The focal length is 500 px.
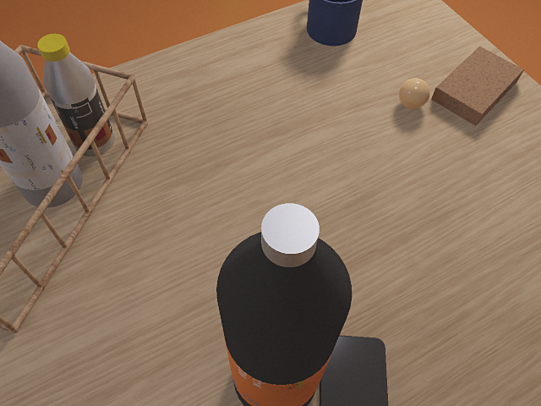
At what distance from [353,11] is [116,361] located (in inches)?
22.84

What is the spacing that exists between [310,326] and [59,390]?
34.3 cm

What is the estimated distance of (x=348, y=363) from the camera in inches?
20.55

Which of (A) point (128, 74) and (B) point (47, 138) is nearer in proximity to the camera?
(B) point (47, 138)

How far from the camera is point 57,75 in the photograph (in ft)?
1.84

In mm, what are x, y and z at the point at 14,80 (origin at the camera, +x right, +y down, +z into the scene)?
(-244, -117, 479)

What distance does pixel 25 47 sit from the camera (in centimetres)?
64.9

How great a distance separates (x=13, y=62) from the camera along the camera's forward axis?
48.0cm

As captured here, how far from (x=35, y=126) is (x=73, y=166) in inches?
2.20

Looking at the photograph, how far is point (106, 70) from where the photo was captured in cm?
63.0

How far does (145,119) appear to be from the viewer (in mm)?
691

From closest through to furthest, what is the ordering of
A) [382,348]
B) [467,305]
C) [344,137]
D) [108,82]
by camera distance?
1. [382,348]
2. [467,305]
3. [344,137]
4. [108,82]

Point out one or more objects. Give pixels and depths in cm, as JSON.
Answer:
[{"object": "bottle", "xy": [73, 94], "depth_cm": 57.7}, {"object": "box", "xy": [477, 85], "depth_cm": 71.8}]

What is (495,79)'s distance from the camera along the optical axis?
725mm

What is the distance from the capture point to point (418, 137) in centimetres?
69.7

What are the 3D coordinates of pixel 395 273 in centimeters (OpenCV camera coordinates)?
(14.6, 8.2, 58.6)

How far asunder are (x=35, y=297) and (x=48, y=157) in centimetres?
15.6
